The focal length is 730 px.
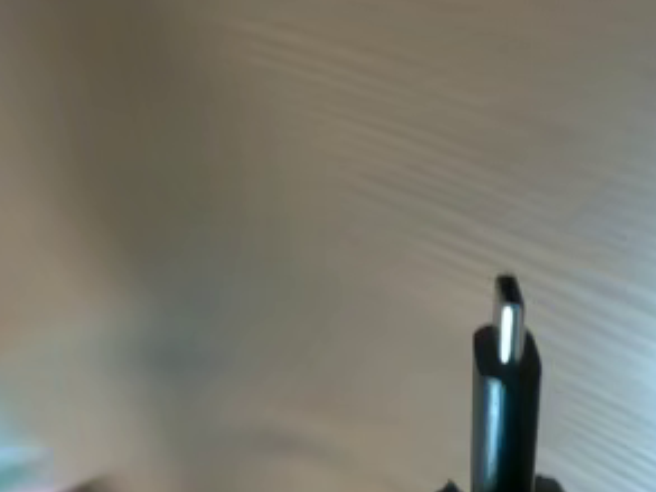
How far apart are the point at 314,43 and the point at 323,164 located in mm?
31

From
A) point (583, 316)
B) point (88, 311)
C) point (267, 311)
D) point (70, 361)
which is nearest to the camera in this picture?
point (583, 316)

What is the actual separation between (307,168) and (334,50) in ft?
0.116

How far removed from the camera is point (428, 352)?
189 millimetres

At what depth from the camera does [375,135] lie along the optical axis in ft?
0.571

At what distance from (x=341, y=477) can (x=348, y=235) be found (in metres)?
0.096

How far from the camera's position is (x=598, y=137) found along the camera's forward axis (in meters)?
0.129

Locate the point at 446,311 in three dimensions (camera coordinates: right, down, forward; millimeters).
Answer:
(30, 16, 178)

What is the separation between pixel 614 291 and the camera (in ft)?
0.453

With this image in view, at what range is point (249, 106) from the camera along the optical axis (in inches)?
8.14

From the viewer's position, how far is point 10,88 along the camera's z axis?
1.063 feet

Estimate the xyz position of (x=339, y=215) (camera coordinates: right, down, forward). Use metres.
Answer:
(0.004, -0.008, 0.195)

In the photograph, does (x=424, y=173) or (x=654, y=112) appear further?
(x=424, y=173)

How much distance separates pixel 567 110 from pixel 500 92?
1.5 cm

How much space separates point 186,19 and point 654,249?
0.473ft

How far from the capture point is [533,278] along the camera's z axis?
153 mm

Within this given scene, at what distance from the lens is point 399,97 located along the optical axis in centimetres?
16.4

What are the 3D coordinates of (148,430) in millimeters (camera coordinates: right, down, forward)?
(-82, 88, 363)

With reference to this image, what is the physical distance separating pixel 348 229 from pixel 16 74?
181mm

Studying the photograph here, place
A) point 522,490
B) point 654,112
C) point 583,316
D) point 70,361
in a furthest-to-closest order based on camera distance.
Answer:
1. point 70,361
2. point 583,316
3. point 654,112
4. point 522,490

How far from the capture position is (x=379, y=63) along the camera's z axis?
0.540 feet

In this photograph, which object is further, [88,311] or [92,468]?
[92,468]

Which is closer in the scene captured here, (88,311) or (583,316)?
(583,316)
